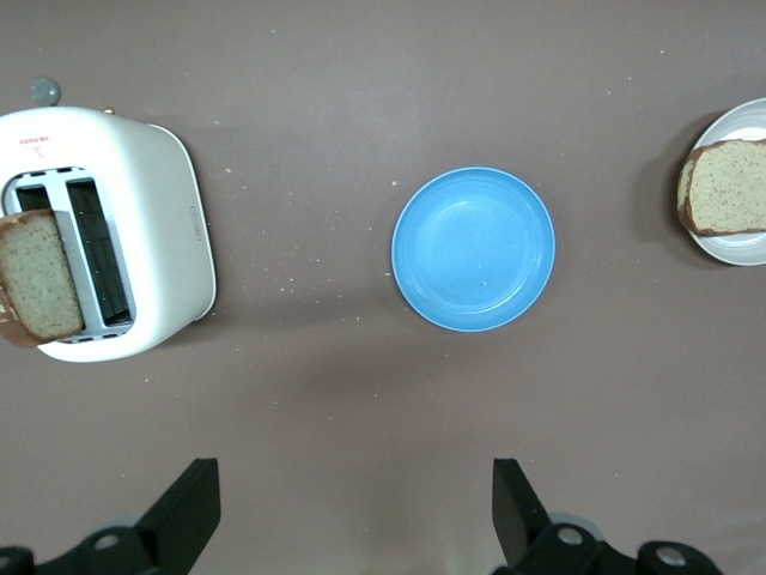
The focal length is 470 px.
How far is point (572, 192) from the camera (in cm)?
57.3
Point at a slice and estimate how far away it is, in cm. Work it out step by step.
Position in the image: (41, 312)
Opposite edges: (13, 214), (45, 342)
Apparent span = √((45 - 13)² + (342 - 214)²) = 132 px
Actual span ≈ 10.2 cm
Depth = focal length × actual span / apparent span = 470 × 10.2 / 132 = 36.3 cm
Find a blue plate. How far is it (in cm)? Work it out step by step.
Position in the image: (474, 238)
Opposite edges: (473, 167), (473, 331)
Apparent span = 331 - 167 = 164 px
Actual span ≈ 19.9 cm
Depth = focal length × actual span / apparent span = 470 × 19.9 / 164 = 57.0 cm
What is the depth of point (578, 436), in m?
0.641
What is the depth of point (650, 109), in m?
0.557
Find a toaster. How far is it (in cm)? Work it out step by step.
Position in the image: (115, 179)
Opposite edges: (79, 108), (133, 353)
Apparent span = √((133 - 79)² + (353 - 108)²) = 251 px
Actual span ≈ 21.4 cm
Depth = focal length × actual span / apparent span = 470 × 21.4 / 251 = 40.1 cm
